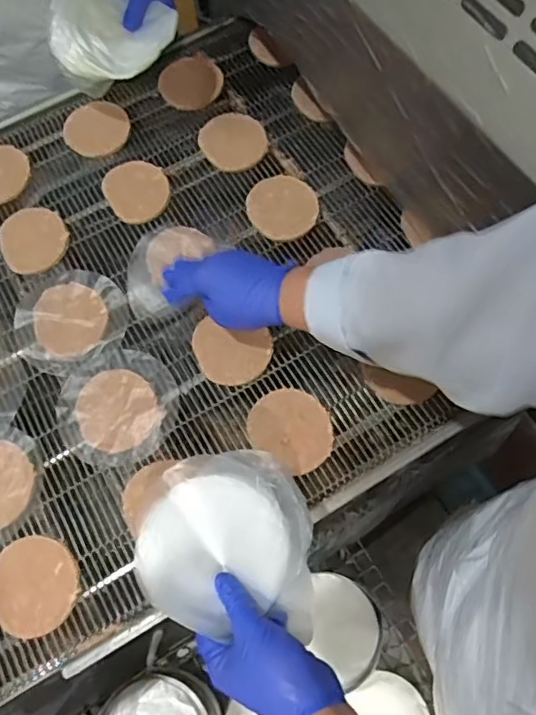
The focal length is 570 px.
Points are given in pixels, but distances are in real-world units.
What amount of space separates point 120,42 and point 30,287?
30.5cm

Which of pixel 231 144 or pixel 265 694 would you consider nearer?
pixel 265 694

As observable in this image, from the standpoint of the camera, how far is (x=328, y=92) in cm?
63.0

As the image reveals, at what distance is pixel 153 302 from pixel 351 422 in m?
0.251

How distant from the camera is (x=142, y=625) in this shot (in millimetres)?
510

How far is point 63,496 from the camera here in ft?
1.830

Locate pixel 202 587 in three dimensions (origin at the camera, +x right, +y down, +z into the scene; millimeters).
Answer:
(-54, 189, 469)

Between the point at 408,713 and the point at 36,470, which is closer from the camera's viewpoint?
the point at 36,470

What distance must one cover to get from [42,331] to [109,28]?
0.369 meters

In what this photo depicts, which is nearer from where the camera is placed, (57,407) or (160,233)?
(57,407)

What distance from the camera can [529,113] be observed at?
1.390 ft

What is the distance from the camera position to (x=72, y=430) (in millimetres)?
577

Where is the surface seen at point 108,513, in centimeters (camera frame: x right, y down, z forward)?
(-15.4, 15.1, 55.2)

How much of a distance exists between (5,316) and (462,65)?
517mm

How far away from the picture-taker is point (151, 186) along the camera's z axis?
69.6 centimetres

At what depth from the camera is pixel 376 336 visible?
453mm

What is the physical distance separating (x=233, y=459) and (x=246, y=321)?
136 millimetres

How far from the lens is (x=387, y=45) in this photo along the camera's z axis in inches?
19.70

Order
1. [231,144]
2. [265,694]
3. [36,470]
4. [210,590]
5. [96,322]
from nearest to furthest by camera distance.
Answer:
1. [265,694]
2. [210,590]
3. [36,470]
4. [96,322]
5. [231,144]

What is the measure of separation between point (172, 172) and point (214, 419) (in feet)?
1.055

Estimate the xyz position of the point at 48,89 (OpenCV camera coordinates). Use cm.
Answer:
(-32.4, -39.6, 84.4)

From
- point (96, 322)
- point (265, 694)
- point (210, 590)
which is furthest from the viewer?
point (96, 322)

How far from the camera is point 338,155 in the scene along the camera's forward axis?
0.699 m
